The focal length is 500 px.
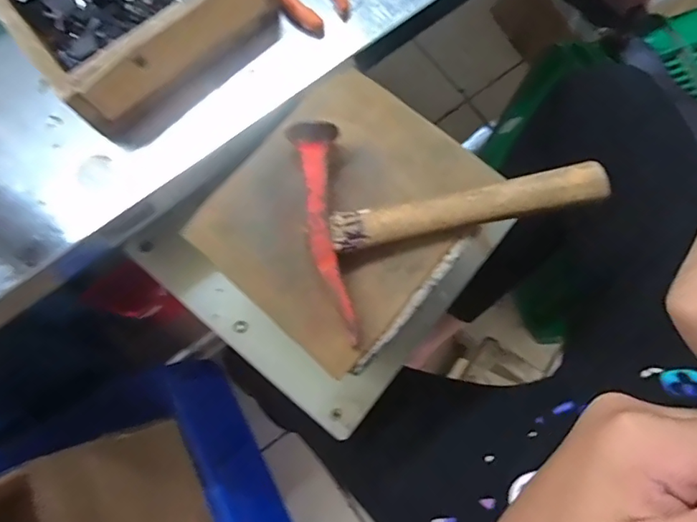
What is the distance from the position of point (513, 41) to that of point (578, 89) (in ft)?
2.687

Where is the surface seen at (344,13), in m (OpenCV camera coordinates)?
(-0.003, -0.210, 0.412)

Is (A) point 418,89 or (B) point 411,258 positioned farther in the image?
(A) point 418,89

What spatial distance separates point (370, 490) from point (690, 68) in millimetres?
651

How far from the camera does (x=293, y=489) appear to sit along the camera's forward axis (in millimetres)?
1063

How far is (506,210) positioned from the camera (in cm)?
33.7

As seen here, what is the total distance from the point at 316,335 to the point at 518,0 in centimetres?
117.6

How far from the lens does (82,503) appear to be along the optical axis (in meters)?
0.528

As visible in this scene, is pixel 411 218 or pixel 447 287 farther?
pixel 447 287

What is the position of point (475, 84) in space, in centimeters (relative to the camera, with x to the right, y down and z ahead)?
(32.0, -44.9, 124.6)

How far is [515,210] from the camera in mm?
338

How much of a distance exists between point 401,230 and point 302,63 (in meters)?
0.186

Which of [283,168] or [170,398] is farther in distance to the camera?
[170,398]

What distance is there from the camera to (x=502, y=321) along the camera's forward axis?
1117 mm

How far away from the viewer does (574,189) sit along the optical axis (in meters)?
0.342

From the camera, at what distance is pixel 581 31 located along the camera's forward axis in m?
1.018

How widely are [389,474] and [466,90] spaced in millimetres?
1011

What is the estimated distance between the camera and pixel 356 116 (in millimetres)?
366

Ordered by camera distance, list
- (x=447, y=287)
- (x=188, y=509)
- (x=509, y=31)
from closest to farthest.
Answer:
1. (x=447, y=287)
2. (x=188, y=509)
3. (x=509, y=31)

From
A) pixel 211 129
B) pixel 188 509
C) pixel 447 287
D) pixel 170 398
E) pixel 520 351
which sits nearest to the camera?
pixel 211 129

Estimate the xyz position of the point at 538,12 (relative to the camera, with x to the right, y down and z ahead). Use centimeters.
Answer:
(44.6, -58.4, 114.7)

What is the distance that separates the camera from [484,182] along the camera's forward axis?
14.29 inches

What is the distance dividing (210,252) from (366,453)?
0.294 meters
